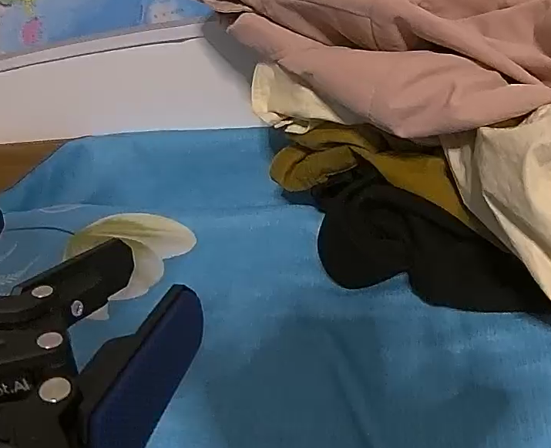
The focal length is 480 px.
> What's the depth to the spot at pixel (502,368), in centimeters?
approximately 25.2cm
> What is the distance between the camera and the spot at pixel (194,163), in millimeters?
approximately 464mm
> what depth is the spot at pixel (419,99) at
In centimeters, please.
approximately 26.2cm
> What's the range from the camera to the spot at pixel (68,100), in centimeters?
approximately 50.5cm
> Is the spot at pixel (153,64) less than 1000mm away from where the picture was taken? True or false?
true
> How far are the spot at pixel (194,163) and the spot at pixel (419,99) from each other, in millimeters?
approximately 261mm
